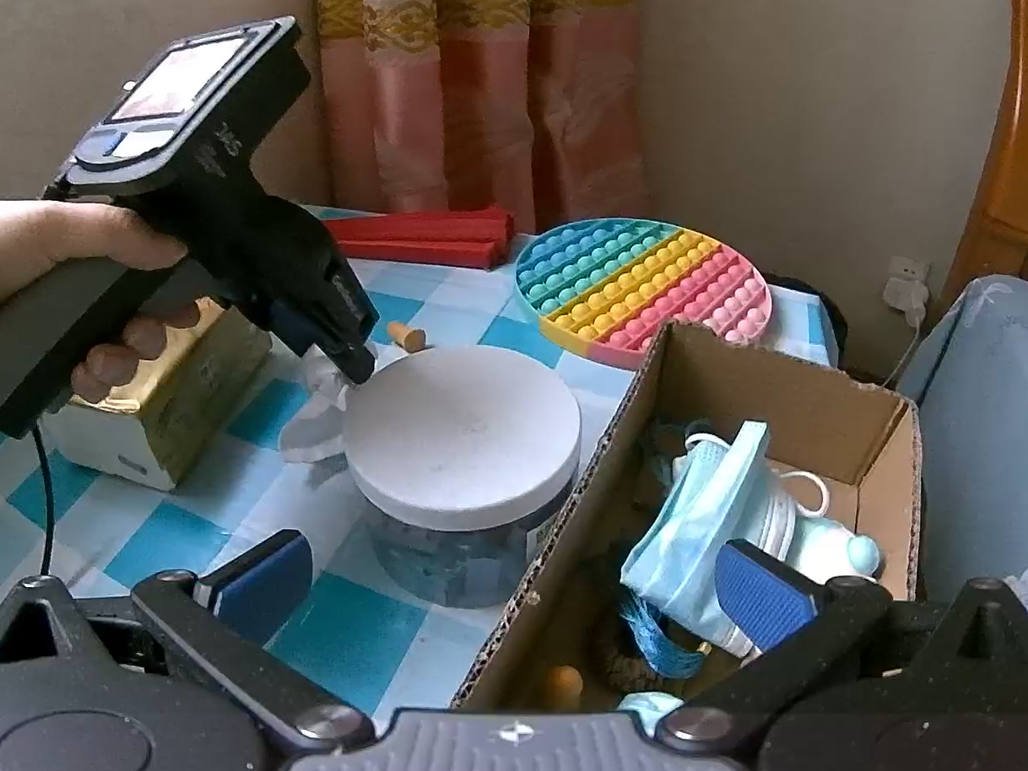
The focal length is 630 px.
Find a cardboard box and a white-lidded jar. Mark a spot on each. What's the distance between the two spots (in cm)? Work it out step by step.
Cardboard box: at (844, 430), depth ≈ 28.6 cm
White-lidded jar: at (460, 439), depth ≈ 24.1 cm
Gap in the image plane ≈ 18.5 cm
Depth gap = 28.6 − 24.1 = 4.5 cm
Straight-line distance = √(gap in the image plane² + depth gap²) = √(18.5² + 4.5²) = 19.0 cm
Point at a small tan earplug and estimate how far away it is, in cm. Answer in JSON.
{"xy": [399, 336], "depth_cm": 39.4}
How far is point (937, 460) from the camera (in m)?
0.788
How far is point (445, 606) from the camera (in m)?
0.258
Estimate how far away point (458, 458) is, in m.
0.233
